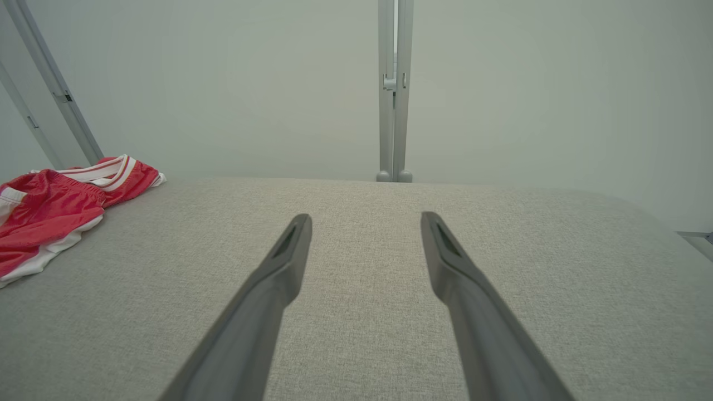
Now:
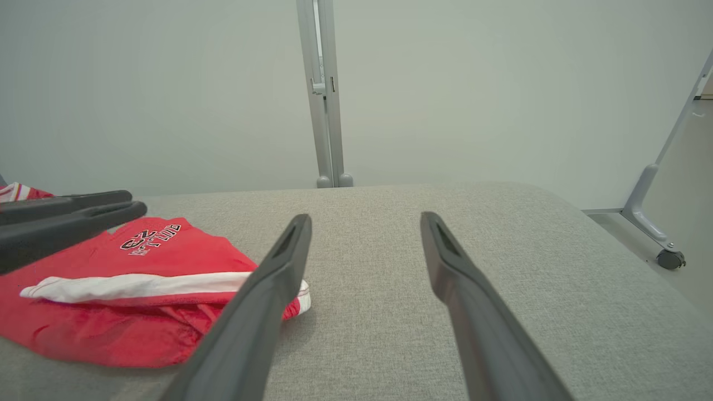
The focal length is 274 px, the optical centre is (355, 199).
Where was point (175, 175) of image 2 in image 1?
[247, 160]
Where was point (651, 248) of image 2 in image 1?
out of view
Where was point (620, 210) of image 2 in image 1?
[707, 235]
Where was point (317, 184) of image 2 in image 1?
[377, 178]
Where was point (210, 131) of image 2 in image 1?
[283, 121]
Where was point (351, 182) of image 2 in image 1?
[410, 179]
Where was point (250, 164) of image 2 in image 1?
[316, 154]
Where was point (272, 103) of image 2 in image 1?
[343, 98]
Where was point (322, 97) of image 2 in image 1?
[392, 93]
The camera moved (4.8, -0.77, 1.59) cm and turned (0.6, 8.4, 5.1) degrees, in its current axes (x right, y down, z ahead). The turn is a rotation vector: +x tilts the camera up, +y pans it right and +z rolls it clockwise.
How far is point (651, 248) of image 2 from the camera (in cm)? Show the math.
In image 1: out of view, so can't triangulate
Depth by eye ≈ 76.3 cm
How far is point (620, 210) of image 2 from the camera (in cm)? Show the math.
In image 1: (707, 235)
Lens distortion: too large to triangulate
Depth by eye ≈ 81.5 cm
